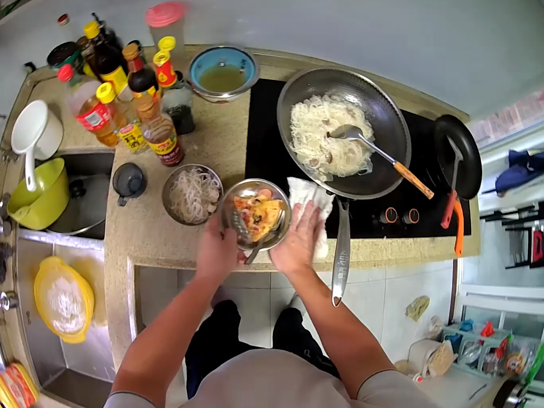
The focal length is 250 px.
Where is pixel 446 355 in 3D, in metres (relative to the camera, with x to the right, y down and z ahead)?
(1.201, 1.042, 1.111)

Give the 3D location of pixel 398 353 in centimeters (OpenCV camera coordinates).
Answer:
(97.9, 116.0, 144.5)

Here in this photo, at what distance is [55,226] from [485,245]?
3044mm

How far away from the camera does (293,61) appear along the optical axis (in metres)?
0.652

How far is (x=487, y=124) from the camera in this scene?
1.267 meters

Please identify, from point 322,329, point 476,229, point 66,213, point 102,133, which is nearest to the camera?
point 322,329

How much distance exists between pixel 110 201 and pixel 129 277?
0.619 ft

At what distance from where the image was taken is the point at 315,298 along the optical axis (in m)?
0.448

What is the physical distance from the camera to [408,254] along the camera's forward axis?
63.5 cm

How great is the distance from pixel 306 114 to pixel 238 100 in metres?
0.193

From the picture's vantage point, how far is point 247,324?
1405 mm

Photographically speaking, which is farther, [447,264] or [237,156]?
[447,264]

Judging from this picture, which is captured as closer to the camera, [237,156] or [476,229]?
[237,156]

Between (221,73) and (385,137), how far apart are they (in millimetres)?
454

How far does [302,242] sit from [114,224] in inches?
17.62

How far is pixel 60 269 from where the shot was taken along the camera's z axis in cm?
53.7

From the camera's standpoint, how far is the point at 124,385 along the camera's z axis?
0.237 metres

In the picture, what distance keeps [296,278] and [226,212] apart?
19.3 cm

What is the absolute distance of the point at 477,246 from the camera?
27.53 inches

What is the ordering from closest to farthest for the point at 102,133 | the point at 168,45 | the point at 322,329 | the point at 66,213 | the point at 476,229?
the point at 168,45 → the point at 322,329 → the point at 102,133 → the point at 66,213 → the point at 476,229

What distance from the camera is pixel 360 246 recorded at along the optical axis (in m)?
0.614

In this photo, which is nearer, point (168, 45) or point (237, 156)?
point (168, 45)

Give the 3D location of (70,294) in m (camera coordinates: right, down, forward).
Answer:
(-0.631, 0.281, 0.528)
